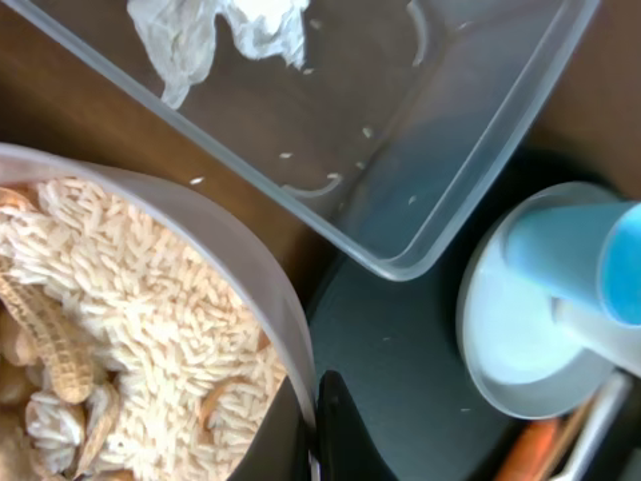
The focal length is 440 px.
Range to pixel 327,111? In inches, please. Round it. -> It's roughly 10in from the lens.
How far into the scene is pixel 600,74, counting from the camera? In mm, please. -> Roughly 346mm from the viewpoint.
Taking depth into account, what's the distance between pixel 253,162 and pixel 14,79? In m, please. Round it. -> Best guess: 0.12m.
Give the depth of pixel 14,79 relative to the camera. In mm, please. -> I'd estimate 206mm.
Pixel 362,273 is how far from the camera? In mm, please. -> About 288mm.
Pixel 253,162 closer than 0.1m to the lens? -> no
